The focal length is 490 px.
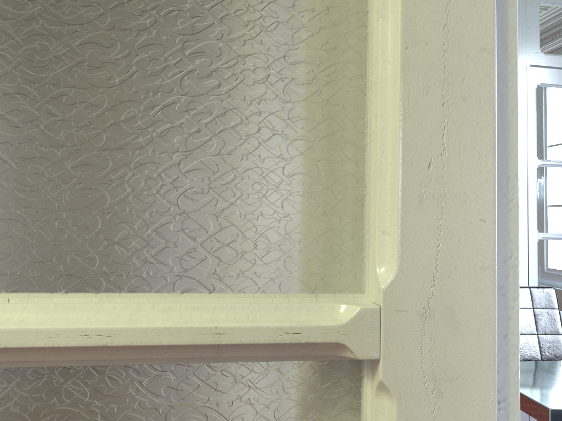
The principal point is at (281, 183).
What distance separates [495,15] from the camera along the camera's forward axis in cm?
32

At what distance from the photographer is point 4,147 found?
28 cm

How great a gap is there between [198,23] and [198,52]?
0.02 metres

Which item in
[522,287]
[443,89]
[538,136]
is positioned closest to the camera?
[443,89]

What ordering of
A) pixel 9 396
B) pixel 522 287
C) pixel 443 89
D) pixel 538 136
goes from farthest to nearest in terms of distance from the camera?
pixel 538 136 → pixel 522 287 → pixel 443 89 → pixel 9 396

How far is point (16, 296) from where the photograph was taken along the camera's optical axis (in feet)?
0.90

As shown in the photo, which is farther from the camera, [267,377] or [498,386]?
[498,386]

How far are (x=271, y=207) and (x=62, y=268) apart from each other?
0.42 ft

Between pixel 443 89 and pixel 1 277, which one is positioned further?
pixel 443 89

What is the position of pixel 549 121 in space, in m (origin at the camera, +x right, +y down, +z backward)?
(1.60, -0.37, -2.90)

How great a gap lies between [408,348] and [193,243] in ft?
0.48

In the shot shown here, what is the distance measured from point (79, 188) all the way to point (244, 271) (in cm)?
11

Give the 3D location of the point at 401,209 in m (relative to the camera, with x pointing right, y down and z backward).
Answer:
(0.07, 0.02, -0.30)

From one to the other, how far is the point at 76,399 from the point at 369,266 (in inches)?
7.5

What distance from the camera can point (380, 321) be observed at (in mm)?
294

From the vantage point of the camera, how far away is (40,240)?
0.28 m

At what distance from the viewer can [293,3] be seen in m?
0.31

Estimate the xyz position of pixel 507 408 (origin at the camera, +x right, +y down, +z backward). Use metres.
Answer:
(0.15, 0.15, -0.32)

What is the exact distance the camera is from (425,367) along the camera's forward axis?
30cm

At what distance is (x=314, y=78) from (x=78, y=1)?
15 centimetres

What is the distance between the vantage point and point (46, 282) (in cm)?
28

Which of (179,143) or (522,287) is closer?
(179,143)

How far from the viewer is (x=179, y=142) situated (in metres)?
0.30
